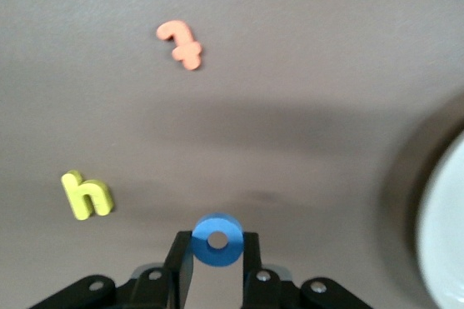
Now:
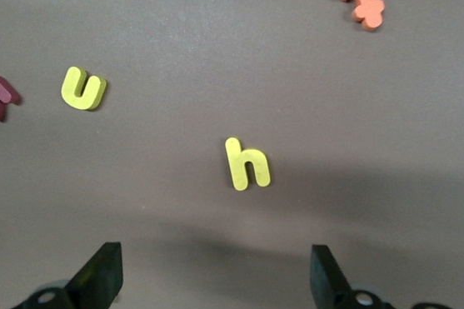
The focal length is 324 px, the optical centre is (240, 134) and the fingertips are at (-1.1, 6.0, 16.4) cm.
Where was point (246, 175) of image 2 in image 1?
[86, 207]
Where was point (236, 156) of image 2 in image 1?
[74, 190]
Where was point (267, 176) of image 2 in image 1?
[106, 206]
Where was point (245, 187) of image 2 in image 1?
[87, 217]
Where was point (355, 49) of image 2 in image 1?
[177, 87]
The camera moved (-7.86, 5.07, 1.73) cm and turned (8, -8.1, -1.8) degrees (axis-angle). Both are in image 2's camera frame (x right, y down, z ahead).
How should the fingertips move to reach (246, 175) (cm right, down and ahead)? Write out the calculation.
Same point in image 1: (86, 207)
Lens distortion: small
With the camera's turn undone = (86, 207) rotated by (-8, 8.1, 1.8) degrees = (131, 247)
Parallax in x = 131 - 246 = -115 px
Pixels from centre = 131 - 240 = -109 px
Depth = (focal length * move right - pixels from centre * move ahead) / parallax = (324 * (-7.86) - (-109) * 1.73) / (-115) = (-2546.64 - (-188.57)) / (-115) = -2358.07 / (-115) = 20.5 cm
Right of the camera = (x - centre x) * depth / focal length = (246 - 240) * 20.5 / 324 = 0.4 cm
Down from the camera = (y - centre y) * depth / focal length = (175 - 134) * 20.5 / 324 = 2.6 cm
From the fingertips = (right, down, depth) - fingertips = (0.4, 2.6, 20.5) - (-1.1, 6.0, 16.4) = (1.5, -3.4, 4.1) cm
If I closed now, would that point be between the fingertips? no
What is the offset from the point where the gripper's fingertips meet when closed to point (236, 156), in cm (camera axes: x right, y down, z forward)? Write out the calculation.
Same point in image 1: (74, 190)
Lens distortion: small
With the camera's turn undone = (74, 190) rotated by (-8, 8.1, 1.8) degrees = (122, 229)
Parallax in x = 122 - 236 = -114 px
Pixels from centre = 122 - 240 = -118 px
Depth = (focal length * move right - pixels from centre * move ahead) / parallax = (324 * (-7.86) - (-118) * 1.73) / (-114) = (-2546.64 - (-204.14)) / (-114) = -2342.5 / (-114) = 20.5 cm
Right of the camera = (x - centre x) * depth / focal length = (236 - 240) * 20.5 / 324 = -0.3 cm
Down from the camera = (y - centre y) * depth / focal length = (156 - 134) * 20.5 / 324 = 1.4 cm
From the fingertips = (right, down, depth) - fingertips = (-0.3, 1.4, 20.5) - (-1.1, 6.0, 16.4) = (0.8, -4.6, 4.1) cm
If I closed now, would that point be between the fingertips? no
